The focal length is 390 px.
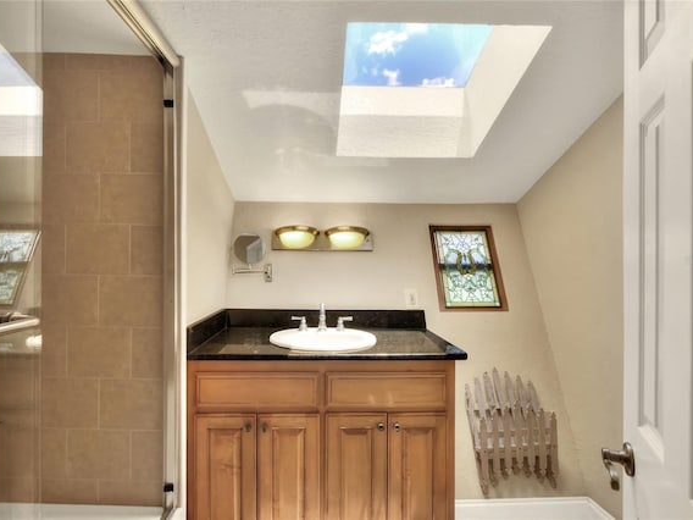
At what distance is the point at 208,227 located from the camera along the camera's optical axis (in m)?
1.95

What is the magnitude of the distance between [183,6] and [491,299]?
2.21 meters

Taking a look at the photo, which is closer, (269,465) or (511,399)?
(269,465)

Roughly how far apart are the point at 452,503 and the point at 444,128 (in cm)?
180

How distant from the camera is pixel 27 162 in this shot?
2.33ft

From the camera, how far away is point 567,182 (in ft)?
6.69

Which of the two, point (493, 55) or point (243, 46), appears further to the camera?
point (493, 55)

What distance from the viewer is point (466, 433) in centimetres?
226

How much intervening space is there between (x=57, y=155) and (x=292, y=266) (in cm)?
132

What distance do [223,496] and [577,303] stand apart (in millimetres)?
1962

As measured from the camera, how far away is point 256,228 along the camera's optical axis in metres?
2.45

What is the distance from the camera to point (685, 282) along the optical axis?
0.57 m

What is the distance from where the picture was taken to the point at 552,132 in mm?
1939

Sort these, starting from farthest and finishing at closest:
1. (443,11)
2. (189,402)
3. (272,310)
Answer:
(272,310)
(189,402)
(443,11)

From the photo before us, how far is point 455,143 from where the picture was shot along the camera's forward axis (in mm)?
2098

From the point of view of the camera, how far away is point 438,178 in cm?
231

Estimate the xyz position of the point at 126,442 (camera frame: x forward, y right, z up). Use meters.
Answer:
(1.57, -0.90, -0.75)

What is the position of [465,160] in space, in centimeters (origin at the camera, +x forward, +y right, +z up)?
(216, 66, 55)

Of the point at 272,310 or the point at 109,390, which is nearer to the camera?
the point at 109,390

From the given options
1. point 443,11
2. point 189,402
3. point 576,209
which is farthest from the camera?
point 576,209

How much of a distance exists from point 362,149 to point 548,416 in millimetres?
1858

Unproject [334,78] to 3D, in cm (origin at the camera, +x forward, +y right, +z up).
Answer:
(165, -5, 77)

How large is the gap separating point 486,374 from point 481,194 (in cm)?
110
